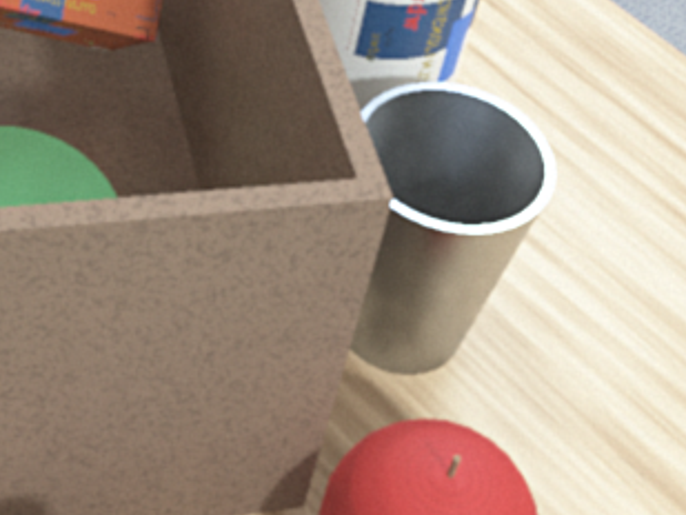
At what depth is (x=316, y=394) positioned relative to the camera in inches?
19.43

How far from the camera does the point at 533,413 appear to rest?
59.7 centimetres

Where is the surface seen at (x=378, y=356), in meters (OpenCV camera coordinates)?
(0.014, 0.039, 0.591)

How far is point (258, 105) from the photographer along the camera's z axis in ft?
1.732

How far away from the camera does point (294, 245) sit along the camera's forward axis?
429mm

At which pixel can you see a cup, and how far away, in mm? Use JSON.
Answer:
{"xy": [449, 180], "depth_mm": 590}

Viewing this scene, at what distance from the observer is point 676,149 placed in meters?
0.711

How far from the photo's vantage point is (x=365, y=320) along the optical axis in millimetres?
578

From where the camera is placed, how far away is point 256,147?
53.7cm

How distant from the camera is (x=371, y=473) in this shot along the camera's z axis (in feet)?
1.613
